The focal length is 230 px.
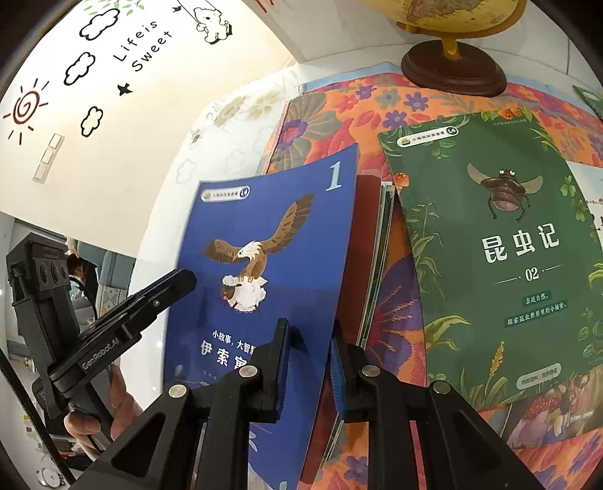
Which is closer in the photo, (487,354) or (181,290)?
(487,354)

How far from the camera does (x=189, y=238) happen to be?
20.4cm

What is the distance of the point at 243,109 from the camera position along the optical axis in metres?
0.353

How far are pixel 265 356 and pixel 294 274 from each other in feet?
0.189

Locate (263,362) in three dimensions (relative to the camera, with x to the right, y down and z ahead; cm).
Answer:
(-1.6, 3.7, 8.5)

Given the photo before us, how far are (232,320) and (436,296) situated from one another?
0.141 meters

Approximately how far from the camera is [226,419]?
52mm

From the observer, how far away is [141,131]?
902mm

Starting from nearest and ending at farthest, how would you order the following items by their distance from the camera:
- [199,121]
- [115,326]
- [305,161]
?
1. [115,326]
2. [305,161]
3. [199,121]

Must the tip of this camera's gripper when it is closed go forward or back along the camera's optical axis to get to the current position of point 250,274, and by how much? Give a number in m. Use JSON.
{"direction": "forward", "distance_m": 0.030}

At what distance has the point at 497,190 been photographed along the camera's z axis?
0.115m

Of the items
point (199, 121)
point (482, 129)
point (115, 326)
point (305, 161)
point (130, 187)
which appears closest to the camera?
point (115, 326)

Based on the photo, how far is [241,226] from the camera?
0.570 ft

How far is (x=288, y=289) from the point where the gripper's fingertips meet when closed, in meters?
0.027

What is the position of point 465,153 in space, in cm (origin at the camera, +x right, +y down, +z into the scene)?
(12.5, -8.9, 13.2)

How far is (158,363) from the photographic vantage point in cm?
30.4

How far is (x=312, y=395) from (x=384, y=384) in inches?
2.27

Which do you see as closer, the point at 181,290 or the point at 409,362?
the point at 409,362

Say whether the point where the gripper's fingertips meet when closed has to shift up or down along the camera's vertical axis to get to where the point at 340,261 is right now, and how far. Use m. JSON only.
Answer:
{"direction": "up", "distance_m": 0.040}

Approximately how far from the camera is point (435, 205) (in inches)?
5.52

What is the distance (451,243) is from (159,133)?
1496 mm

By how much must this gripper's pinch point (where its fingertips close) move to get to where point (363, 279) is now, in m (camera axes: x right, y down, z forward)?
(0.035, -0.029, 0.008)

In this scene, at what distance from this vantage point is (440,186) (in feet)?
0.460

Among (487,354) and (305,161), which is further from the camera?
(305,161)

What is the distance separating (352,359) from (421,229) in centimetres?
10.4

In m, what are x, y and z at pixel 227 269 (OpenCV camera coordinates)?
(-0.059, 0.001, 0.171)

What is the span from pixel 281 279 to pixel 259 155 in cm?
21.4
